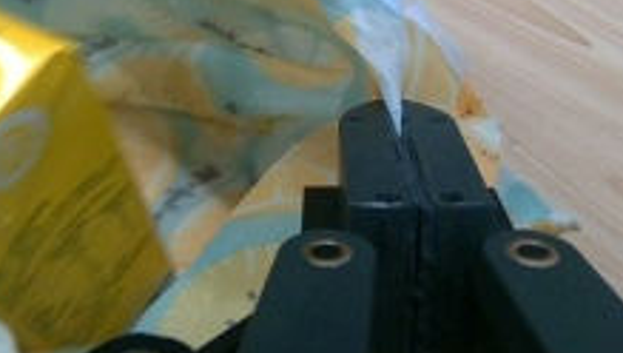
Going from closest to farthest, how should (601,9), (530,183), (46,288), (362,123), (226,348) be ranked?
(226,348) → (362,123) → (46,288) → (530,183) → (601,9)

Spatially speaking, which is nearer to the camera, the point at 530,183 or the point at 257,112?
the point at 257,112

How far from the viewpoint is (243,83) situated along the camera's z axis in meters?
0.185

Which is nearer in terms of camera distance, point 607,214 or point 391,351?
point 391,351

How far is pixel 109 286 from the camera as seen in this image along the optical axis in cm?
15.9

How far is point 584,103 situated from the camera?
231mm

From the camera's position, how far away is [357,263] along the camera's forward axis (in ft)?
0.229

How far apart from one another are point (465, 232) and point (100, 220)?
91mm

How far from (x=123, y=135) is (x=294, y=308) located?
6.59 inches

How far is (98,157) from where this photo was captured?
0.127 m

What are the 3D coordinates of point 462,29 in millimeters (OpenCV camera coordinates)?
(62, -60, 248)

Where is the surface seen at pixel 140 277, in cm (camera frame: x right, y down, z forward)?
(-4.6, 2.7, 17.2)

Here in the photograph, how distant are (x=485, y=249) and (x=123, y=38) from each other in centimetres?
14.9

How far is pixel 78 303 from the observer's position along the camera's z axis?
0.149m

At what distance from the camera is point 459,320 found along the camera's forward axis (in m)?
0.081

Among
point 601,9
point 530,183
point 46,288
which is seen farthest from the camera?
point 601,9

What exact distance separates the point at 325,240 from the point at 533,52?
0.198m

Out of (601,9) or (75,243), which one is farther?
(601,9)

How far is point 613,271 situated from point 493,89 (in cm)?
7.7

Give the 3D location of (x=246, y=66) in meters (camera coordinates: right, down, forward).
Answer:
(-0.019, -0.032, 0.180)

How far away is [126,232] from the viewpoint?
0.154 metres

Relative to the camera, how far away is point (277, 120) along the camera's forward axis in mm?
188
